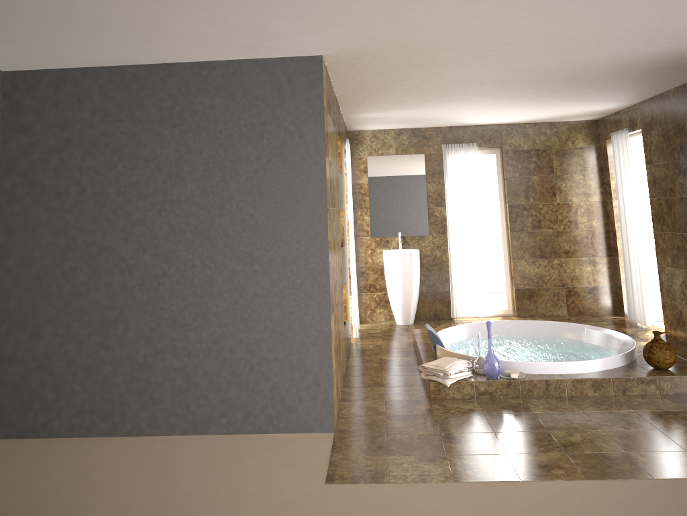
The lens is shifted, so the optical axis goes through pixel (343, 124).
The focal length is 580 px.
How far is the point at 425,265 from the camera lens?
24.8 ft

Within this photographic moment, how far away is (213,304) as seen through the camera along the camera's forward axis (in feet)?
12.8

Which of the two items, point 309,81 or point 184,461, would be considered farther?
point 309,81

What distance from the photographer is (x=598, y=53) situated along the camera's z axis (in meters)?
4.34

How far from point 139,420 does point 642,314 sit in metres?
5.43

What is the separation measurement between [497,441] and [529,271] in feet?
13.9

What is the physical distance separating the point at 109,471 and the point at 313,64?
2.75 meters

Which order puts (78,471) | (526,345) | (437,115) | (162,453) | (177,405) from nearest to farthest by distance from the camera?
(78,471) → (162,453) → (177,405) → (526,345) → (437,115)

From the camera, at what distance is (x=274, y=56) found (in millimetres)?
4088

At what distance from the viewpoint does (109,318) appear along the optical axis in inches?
154

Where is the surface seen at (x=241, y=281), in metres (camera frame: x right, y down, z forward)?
(-0.69, 1.06, 3.90)

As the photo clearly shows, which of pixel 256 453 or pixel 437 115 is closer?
pixel 256 453

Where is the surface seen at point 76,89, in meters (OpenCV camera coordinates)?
(-1.92, -0.25, 4.17)

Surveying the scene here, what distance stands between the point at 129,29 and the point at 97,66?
3.07ft

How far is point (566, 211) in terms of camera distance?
7.57 meters

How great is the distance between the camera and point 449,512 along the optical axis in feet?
8.83

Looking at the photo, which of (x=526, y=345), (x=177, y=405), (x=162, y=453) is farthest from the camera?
(x=526, y=345)

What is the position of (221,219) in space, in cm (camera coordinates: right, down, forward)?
(-83, 65, 397)

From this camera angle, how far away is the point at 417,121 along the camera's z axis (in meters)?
7.28

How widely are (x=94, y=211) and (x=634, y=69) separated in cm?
441

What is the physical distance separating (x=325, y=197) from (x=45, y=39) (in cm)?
202

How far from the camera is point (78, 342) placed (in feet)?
12.8
